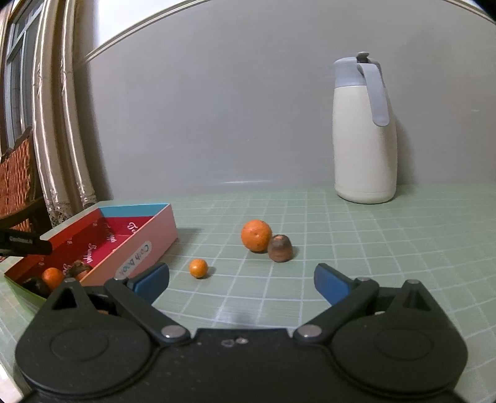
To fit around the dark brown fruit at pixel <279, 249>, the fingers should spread 3 cm.
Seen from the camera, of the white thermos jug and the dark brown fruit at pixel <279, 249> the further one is the white thermos jug.
